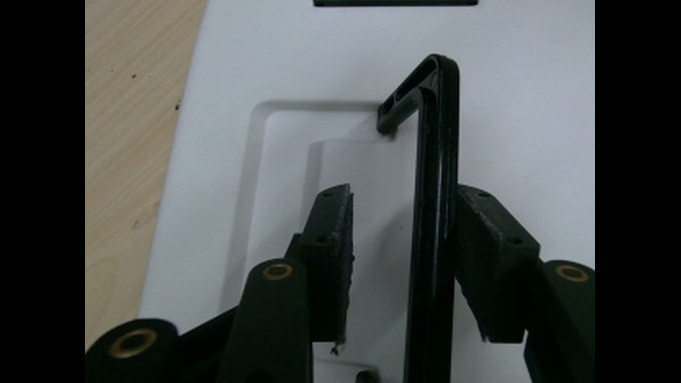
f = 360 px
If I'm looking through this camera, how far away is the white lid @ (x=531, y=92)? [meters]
0.129 meters

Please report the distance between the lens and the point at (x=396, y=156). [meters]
0.132 meters

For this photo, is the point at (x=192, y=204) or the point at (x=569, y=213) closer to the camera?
the point at (x=569, y=213)

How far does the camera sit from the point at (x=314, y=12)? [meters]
0.153 meters

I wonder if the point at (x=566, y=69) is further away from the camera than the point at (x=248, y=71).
no

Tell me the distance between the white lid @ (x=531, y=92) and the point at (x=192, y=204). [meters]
0.140 meters

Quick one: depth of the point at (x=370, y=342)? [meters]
0.121 meters

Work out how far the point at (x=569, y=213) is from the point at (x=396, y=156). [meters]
0.065 meters

